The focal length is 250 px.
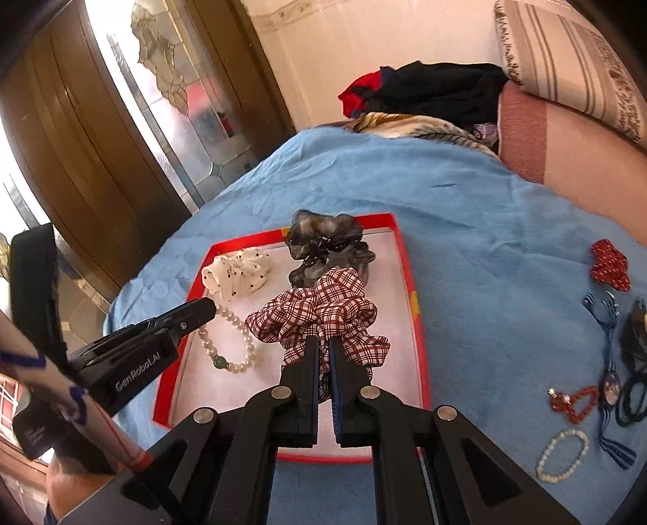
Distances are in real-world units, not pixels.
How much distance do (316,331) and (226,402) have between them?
0.157 m

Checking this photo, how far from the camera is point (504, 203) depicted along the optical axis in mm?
304

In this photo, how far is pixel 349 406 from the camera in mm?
71

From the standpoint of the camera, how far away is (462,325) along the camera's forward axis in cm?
20.6

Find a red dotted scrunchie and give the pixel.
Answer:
(609, 264)

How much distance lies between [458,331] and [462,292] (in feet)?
0.148

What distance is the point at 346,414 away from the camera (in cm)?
6.8

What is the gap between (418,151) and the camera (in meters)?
0.426

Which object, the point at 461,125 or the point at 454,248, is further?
the point at 461,125

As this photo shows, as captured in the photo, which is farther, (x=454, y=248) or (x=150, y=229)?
(x=150, y=229)

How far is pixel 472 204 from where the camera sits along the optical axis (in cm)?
31.9

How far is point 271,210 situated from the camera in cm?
43.8

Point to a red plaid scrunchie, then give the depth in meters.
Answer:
(323, 315), 0.130 meters

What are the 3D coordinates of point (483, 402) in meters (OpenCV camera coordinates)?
(0.136, 0.114, 0.153)

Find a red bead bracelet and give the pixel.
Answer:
(574, 404)

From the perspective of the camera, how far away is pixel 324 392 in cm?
10.7

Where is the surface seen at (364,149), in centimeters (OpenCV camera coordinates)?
(8.6, -23.7, 47.9)

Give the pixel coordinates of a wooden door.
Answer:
(80, 132)

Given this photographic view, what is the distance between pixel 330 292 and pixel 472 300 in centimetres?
16.7

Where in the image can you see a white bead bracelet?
[563,454]

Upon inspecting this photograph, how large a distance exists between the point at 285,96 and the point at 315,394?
1153 mm

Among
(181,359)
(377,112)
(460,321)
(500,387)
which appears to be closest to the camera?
(500,387)
